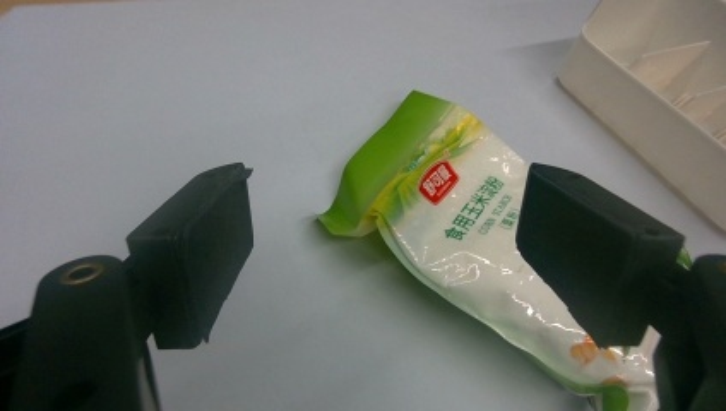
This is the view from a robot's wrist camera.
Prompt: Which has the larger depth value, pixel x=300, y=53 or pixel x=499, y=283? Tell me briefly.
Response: Farther: pixel x=300, y=53

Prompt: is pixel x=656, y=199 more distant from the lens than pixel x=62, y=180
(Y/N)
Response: Y

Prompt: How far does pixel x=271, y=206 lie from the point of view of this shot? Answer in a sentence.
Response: That's 8.5 inches.

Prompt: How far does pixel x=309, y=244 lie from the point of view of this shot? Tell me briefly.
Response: Looks like 8.1 inches.

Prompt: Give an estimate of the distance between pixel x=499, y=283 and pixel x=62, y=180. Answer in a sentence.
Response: It's about 9.1 inches.

